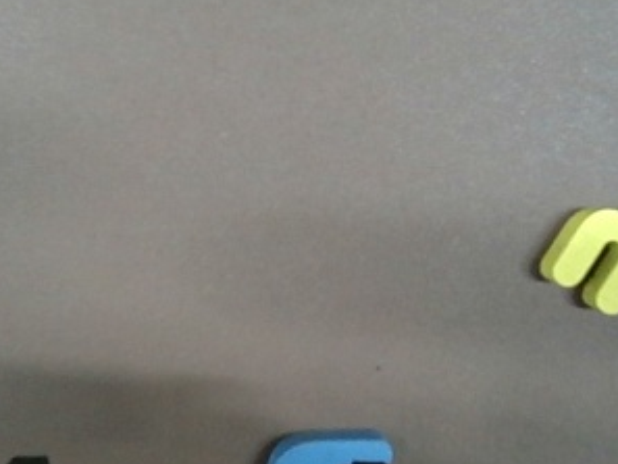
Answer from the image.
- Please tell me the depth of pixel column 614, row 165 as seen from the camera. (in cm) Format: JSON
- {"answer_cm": 22.0}
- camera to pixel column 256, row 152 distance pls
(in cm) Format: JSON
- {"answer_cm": 20.9}
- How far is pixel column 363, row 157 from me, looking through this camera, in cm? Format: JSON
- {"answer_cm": 21.3}
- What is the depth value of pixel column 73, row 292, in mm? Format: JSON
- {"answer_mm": 209}
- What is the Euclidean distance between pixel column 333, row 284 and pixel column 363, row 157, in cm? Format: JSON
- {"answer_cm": 3.4}
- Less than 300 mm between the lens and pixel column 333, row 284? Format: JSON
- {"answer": true}
